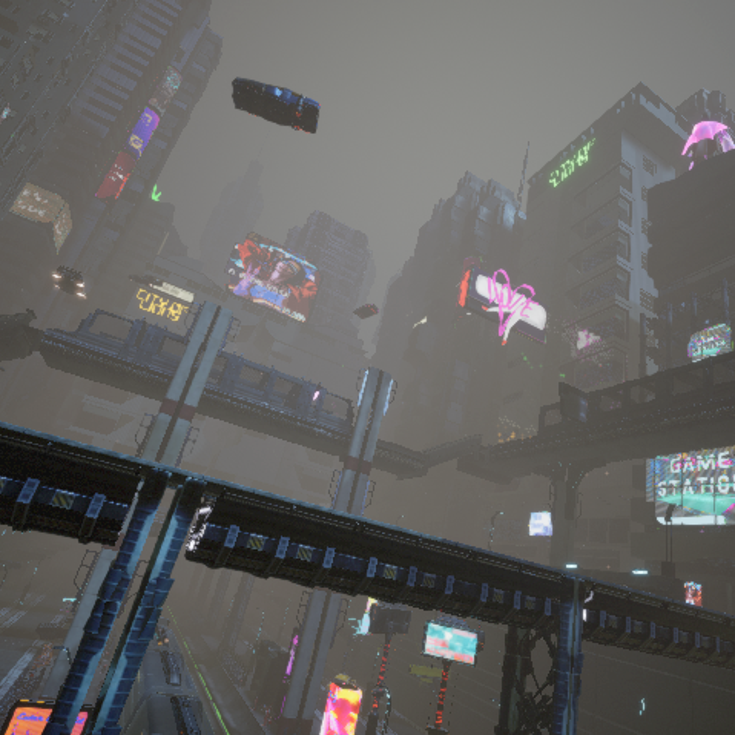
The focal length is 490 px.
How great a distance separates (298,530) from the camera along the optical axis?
43.8 feet

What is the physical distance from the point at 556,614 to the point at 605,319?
172 ft

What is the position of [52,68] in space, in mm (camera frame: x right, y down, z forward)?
(-36672, -35206, 62527)

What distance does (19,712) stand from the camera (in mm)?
26942

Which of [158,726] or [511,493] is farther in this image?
[511,493]

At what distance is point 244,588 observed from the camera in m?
58.3

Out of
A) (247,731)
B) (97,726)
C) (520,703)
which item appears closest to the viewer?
(97,726)

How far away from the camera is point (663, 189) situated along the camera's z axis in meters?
52.0

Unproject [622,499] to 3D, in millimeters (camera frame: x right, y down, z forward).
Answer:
(28054, 14512, 51095)

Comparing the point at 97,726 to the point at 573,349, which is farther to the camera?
the point at 573,349

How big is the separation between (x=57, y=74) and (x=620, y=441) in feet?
247

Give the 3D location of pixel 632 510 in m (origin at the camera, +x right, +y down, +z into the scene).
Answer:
(23.67, 12.71, 41.28)

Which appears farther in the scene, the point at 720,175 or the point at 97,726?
the point at 720,175

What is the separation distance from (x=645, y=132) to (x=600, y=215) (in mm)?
15848

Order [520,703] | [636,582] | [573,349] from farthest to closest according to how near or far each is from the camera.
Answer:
1. [573,349]
2. [636,582]
3. [520,703]

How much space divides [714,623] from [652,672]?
8.81 m

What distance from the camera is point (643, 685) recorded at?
25.3m

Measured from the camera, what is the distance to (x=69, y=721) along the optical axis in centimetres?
1059

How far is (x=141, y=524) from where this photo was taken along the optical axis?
1211 cm

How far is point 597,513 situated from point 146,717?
44911 millimetres

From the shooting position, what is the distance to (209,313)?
38.3 meters

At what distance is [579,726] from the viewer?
27.9 metres

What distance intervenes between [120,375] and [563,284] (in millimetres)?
58471
